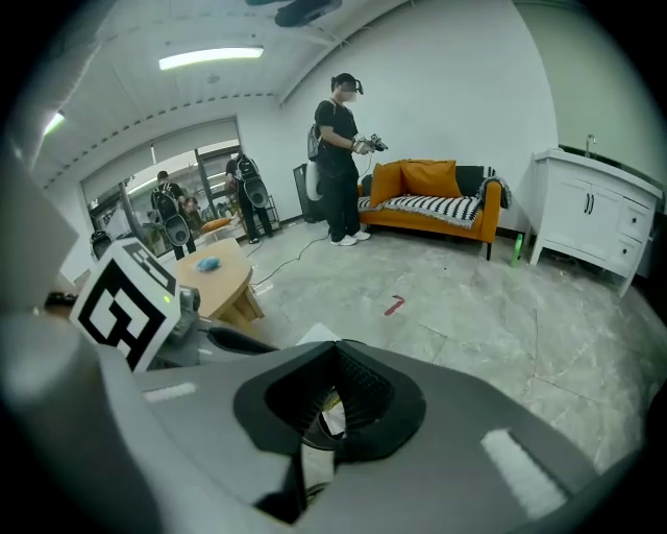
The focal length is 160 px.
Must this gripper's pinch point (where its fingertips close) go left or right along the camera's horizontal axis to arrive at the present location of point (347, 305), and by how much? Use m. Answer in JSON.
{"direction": "right", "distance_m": 0.065}

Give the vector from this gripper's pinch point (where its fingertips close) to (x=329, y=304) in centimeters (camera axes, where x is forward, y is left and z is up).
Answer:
(75.7, 3.1, -15.5)

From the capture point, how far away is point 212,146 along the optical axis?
6.976 feet

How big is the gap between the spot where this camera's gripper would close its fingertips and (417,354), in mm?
579

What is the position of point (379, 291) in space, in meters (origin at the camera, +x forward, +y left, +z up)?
(0.866, -0.242, -0.140)

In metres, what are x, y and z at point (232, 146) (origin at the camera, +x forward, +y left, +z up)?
(2.369, 2.074, 2.400)

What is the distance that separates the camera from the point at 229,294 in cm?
28.1

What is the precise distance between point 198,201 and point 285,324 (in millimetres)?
3292

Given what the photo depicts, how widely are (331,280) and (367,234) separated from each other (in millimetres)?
761

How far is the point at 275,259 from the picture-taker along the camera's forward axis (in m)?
1.625

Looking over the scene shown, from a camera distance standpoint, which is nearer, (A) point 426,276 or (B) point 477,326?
(B) point 477,326

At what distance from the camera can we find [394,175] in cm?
119.2

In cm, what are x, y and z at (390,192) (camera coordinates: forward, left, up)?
(129.0, -47.5, 65.9)

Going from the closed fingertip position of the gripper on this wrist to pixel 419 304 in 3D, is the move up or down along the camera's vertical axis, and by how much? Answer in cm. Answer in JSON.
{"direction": "down", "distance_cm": 13.2}

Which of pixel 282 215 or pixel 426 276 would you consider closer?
pixel 426 276

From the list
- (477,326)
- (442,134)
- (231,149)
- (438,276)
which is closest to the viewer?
(477,326)

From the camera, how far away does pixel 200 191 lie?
7.653 ft

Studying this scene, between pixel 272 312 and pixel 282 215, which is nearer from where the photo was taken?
pixel 272 312

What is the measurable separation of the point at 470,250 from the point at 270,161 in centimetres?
356.7

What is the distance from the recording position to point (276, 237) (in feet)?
8.090

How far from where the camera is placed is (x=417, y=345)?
540 millimetres

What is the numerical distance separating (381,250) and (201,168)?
3.553 m

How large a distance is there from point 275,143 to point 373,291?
138.36 inches

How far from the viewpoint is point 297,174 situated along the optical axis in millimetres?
2485

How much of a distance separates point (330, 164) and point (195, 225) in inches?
118.70

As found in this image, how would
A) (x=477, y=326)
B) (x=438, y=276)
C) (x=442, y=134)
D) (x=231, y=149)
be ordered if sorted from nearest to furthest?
(x=477, y=326) < (x=438, y=276) < (x=442, y=134) < (x=231, y=149)

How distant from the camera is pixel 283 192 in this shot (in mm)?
3116
